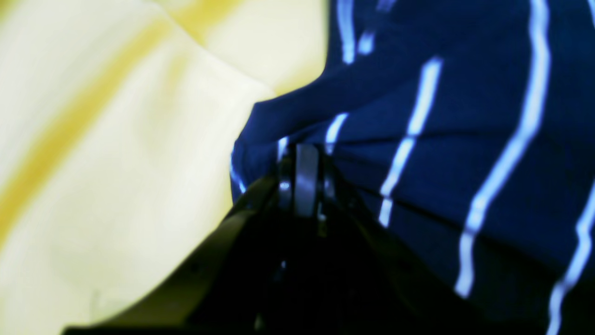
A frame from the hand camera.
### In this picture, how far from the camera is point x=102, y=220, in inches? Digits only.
5.1

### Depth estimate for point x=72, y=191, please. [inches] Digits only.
5.3

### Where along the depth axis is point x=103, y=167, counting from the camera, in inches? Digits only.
5.3

